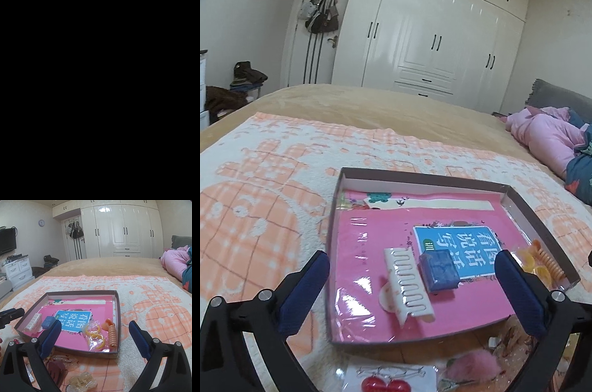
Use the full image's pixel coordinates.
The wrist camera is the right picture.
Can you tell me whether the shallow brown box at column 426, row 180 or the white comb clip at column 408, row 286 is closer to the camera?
white comb clip
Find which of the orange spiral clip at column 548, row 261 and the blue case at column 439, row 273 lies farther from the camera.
orange spiral clip
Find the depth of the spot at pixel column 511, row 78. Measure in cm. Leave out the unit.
218.1
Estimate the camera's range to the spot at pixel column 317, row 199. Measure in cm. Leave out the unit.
26.6
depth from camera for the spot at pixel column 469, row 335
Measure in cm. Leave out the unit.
14.9
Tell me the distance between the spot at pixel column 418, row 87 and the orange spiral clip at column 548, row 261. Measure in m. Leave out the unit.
2.570
